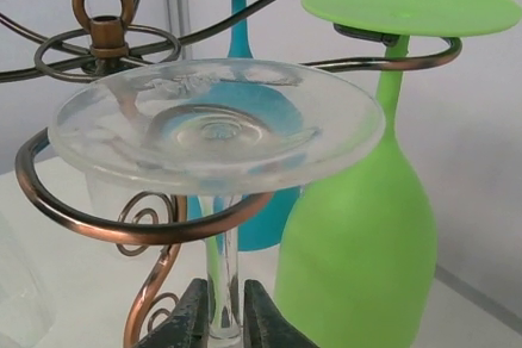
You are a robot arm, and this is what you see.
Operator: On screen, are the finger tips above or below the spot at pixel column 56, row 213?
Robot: In the frame, the finger tips are below the spot at pixel column 56, row 213.
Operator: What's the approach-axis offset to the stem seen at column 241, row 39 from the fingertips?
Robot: Roughly 194 mm ahead of the tips.
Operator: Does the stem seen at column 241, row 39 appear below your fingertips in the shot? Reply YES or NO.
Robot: NO.
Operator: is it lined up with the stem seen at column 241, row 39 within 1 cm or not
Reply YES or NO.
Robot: NO
